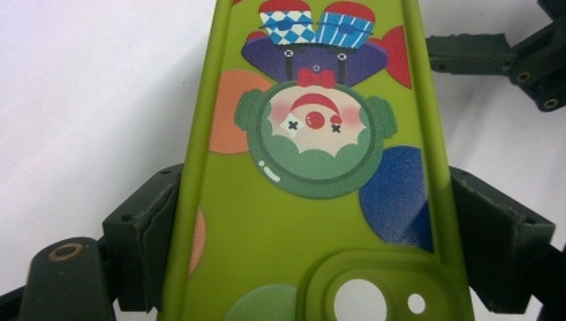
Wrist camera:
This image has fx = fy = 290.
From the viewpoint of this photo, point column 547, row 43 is 0.13 meters away.
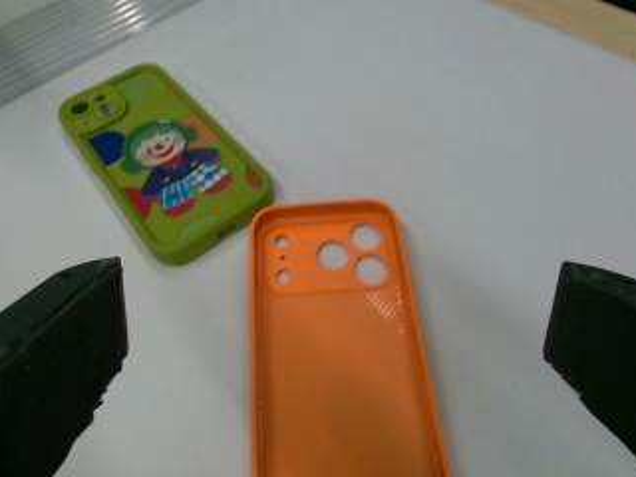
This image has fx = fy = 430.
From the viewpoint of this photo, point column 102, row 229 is 0.23 meters away.
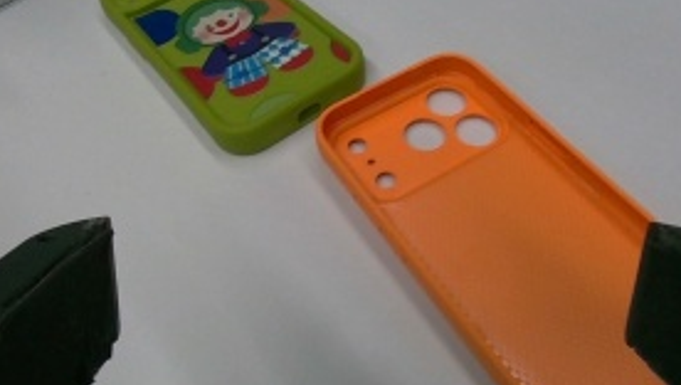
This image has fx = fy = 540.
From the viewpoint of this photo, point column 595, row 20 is 0.25 meters away.
